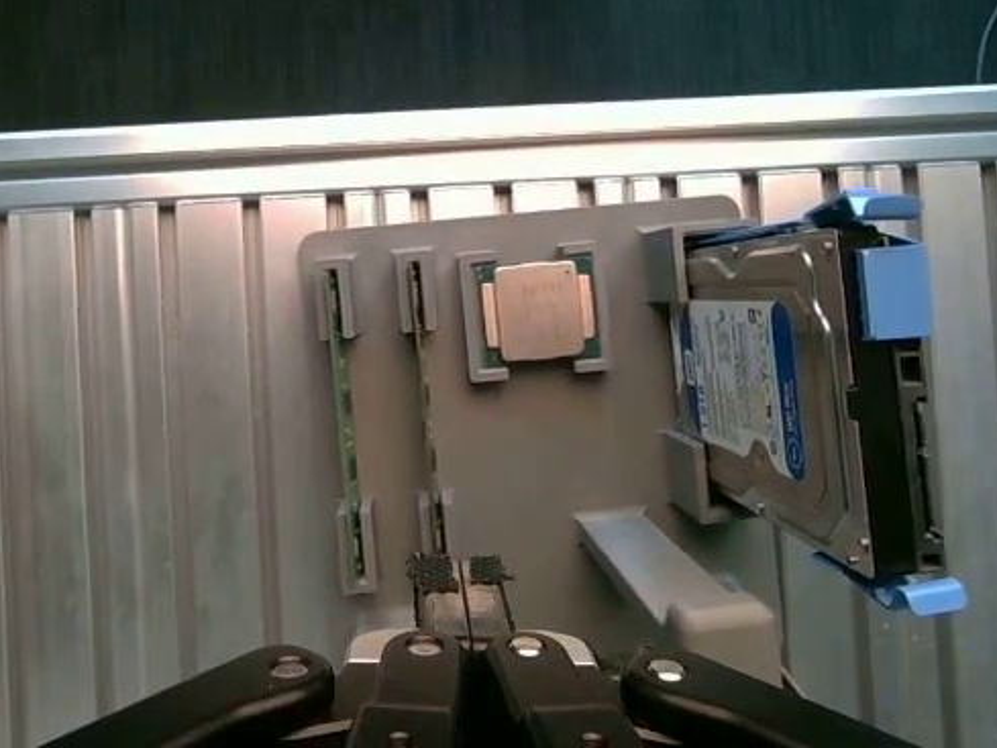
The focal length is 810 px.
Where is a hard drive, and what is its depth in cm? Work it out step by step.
Pixel: (800, 392)
Opposite edges: (794, 227), (814, 546)
Span in the image = sqrt((814 - 794)^2 + (546 - 227)^2) = 320 px
Real span ≈ 10.2 cm
Distance = focal length * real span / span in the image = 810 * 10.2 / 320 = 25.8 cm
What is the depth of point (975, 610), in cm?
38.4
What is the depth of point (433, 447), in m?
0.363
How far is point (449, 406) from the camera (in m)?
0.371
